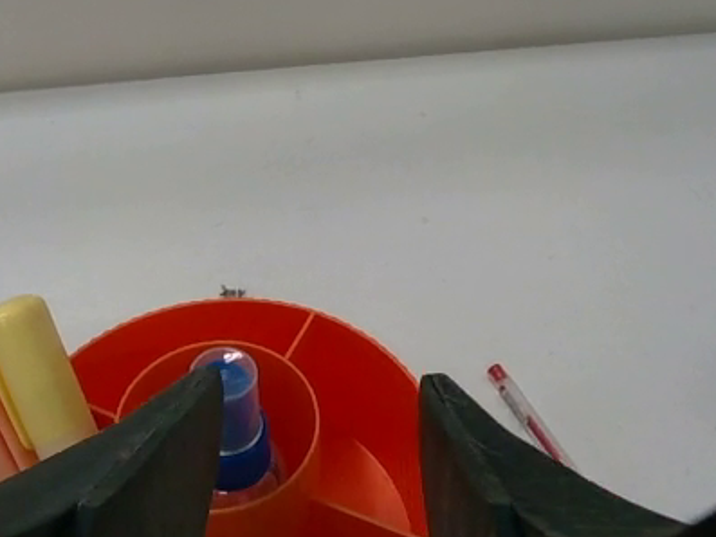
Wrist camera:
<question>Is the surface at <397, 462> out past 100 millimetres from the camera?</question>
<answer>yes</answer>
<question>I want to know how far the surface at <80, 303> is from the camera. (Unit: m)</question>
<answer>0.397 metres</answer>
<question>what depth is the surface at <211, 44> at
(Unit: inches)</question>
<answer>22.8 inches</answer>
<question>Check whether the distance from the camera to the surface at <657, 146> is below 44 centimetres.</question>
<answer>no</answer>
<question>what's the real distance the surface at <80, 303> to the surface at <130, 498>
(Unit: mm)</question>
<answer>337 millimetres</answer>
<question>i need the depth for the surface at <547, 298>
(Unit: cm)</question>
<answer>42.3 centimetres</answer>
